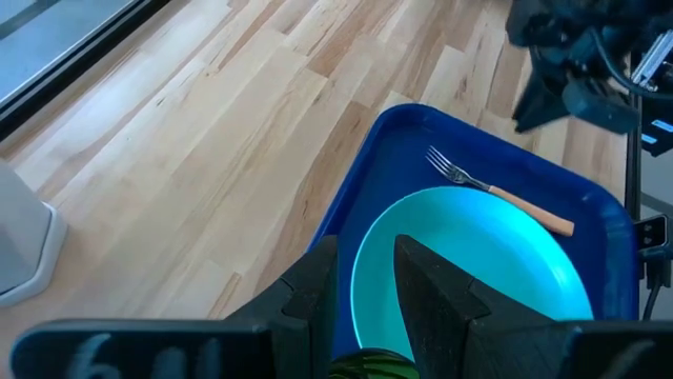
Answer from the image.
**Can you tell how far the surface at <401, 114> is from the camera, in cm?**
It's 46.9 cm away.

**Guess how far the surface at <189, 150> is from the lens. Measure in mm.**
I'd estimate 414 mm.

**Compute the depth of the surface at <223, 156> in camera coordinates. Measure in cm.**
The camera is 41.7 cm from the surface at <223, 156>.

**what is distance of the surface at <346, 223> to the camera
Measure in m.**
That's 0.401 m.

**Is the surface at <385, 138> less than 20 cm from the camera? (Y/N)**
N

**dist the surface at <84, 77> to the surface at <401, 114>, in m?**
Approximately 0.418 m.

